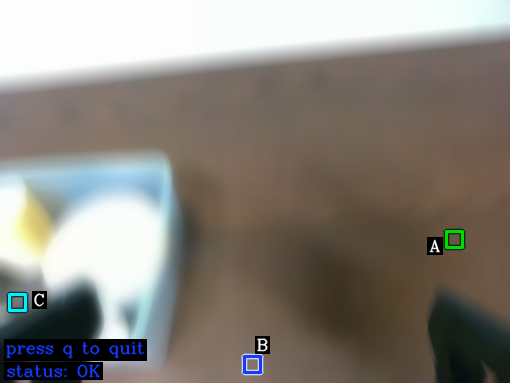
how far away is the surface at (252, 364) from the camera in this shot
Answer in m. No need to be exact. about 0.32 m
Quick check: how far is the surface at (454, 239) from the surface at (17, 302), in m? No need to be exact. about 0.48 m
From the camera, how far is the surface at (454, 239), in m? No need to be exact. about 0.37 m
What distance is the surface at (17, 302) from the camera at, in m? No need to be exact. about 0.38 m
